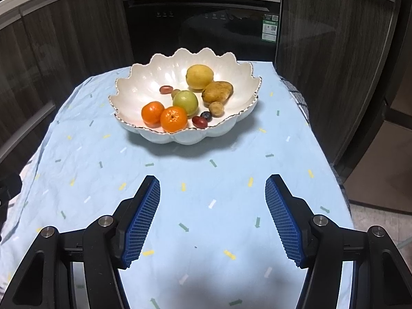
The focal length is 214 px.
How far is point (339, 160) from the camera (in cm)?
73.5
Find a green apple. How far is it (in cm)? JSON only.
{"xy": [185, 102], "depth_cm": 37.5}
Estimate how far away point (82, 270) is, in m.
0.188
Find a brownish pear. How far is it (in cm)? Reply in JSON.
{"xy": [216, 91], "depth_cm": 39.7}
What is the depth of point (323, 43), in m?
0.507
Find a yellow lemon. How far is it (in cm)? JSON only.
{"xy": [199, 77], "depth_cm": 42.8}
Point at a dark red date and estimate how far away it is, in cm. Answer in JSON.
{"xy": [199, 121], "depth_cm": 37.0}
